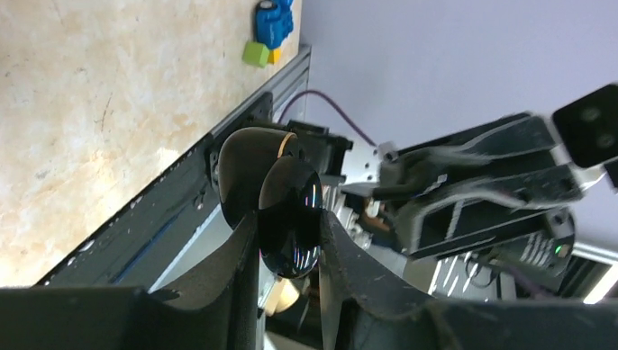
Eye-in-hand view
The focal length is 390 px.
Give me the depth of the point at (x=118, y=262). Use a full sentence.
From the viewpoint of this photo, the point at (x=118, y=262) is 14.4 inches away.
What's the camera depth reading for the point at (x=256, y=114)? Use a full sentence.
Measured from the camera, the point at (x=256, y=114) is 23.0 inches away.
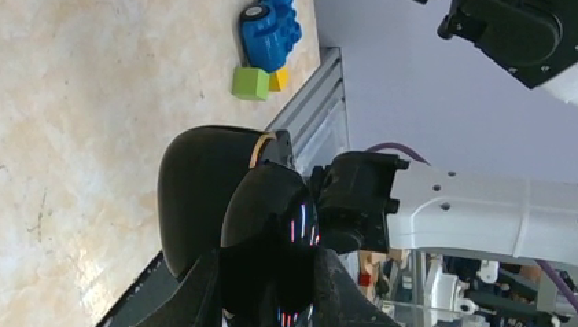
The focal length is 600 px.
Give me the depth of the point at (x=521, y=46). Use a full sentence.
From the viewpoint of this photo, the point at (x=521, y=46) is 12.6 inches away.
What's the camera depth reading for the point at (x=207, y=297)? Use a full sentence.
Measured from the camera, the point at (x=207, y=297) is 4.3 inches away.
